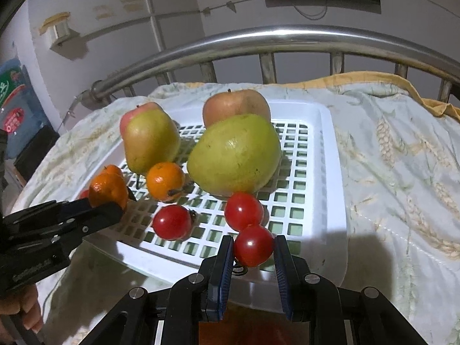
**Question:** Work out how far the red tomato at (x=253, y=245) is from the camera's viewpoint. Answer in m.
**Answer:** 0.11 metres

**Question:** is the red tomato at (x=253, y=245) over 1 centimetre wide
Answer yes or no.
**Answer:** yes

